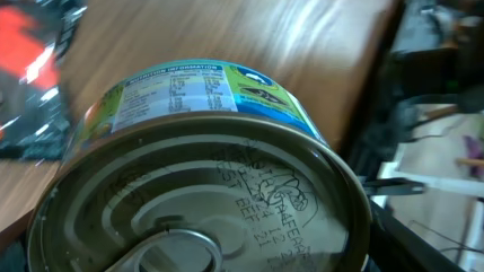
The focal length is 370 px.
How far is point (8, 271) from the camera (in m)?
0.071
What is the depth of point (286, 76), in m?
0.378
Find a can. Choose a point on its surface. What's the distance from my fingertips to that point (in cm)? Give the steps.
Where the fingertips would meet: at (202, 219), depth ≈ 9.5 cm
Can: at (203, 200), depth ≈ 7.5 cm
Forward = object depth − fingertip depth = 7.5 − 9.5 = -2.0 cm
Right of the fingertips ≈ 0.1 cm
Down from the fingertips ≈ -1.1 cm
Total distance = √(forward² + right² + down²) = √((-2.0)² + 0.1² + (-1.1)²) = 2.3 cm
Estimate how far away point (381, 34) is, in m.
0.466
